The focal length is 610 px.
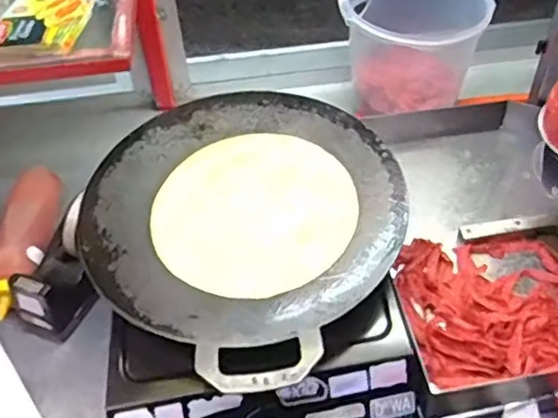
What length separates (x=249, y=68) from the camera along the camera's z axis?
1024mm

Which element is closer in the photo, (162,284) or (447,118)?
(162,284)

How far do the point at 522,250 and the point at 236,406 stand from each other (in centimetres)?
37.8

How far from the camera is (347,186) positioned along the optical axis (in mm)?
666

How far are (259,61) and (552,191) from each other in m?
0.564

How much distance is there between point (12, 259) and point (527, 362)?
574 millimetres

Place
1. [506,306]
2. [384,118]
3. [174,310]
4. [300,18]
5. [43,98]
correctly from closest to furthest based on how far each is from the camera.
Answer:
[174,310] < [506,306] < [384,118] < [43,98] < [300,18]

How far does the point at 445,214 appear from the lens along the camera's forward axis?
2.512 feet

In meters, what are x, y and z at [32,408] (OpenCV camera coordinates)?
(-0.250, 0.200, 0.689)

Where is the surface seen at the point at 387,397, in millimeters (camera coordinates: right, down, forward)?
(102, 171, 591)

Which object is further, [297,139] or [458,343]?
[297,139]

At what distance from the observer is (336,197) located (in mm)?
660

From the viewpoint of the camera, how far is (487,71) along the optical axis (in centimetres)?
100.6

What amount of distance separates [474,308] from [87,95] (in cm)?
67.6

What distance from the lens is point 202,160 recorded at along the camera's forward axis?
0.709m

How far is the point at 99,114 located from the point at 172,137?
300 millimetres

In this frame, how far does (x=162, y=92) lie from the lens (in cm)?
98.5

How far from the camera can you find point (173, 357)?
57.5 centimetres

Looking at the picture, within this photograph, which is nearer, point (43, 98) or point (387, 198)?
point (387, 198)

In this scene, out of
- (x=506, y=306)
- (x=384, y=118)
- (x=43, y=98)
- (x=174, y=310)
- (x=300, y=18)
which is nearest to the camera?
(x=174, y=310)

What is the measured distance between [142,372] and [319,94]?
1.872ft

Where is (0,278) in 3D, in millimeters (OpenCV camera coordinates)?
(-314, 74, 745)

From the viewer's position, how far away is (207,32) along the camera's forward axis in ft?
3.941
